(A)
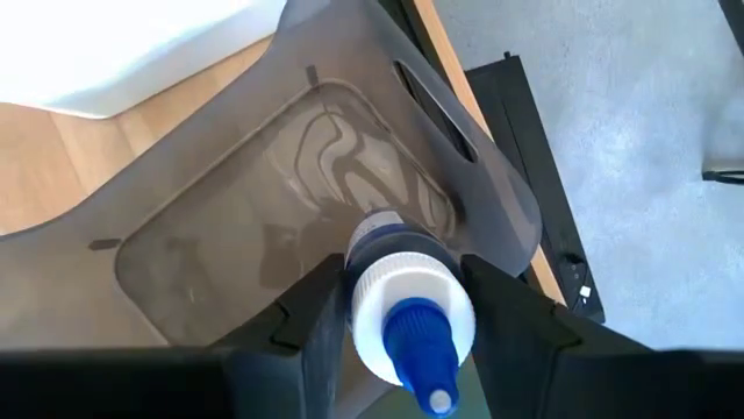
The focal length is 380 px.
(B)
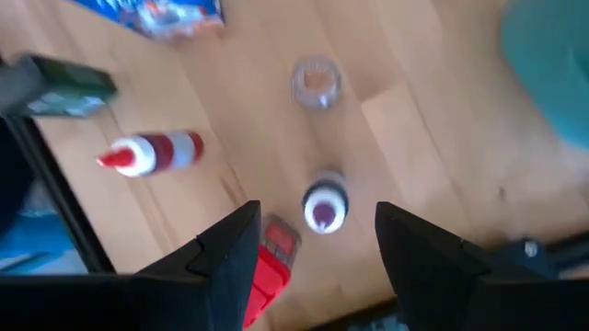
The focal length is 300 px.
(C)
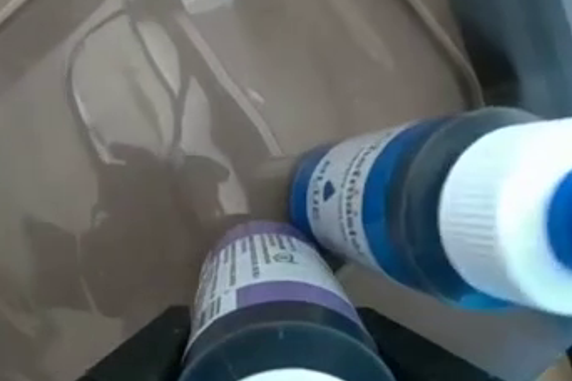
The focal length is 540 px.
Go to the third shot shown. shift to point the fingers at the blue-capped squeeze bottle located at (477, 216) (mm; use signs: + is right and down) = 23, -33
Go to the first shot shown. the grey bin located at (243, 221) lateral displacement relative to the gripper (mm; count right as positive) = -85
